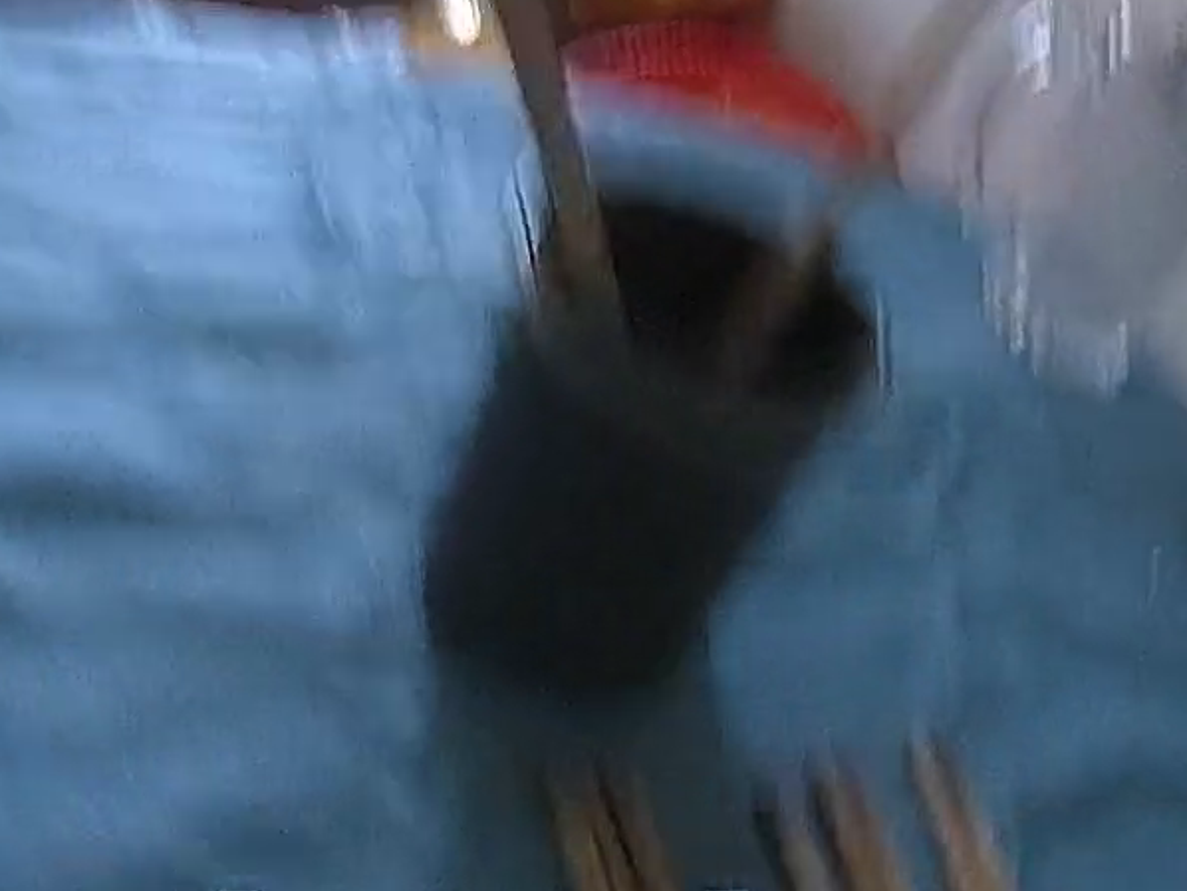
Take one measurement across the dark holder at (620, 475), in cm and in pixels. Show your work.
Actual span ≈ 11.9 cm
Edge pixels: (479, 662), (767, 236)
Span in pixels = √((767 − 479)² + (662 − 236)²) = 514 px
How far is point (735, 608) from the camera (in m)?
0.328
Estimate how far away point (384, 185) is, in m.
0.432
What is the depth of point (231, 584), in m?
0.284
